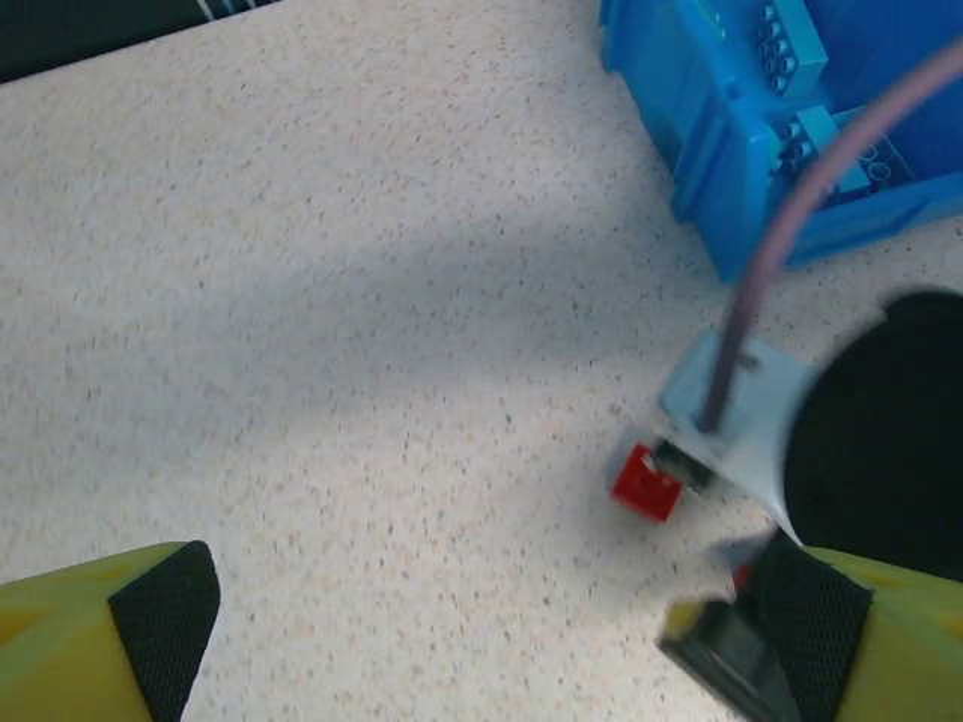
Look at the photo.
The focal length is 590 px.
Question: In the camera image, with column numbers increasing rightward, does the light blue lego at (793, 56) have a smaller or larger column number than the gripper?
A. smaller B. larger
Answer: B.

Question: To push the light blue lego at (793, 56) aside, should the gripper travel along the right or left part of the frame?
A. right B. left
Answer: A.

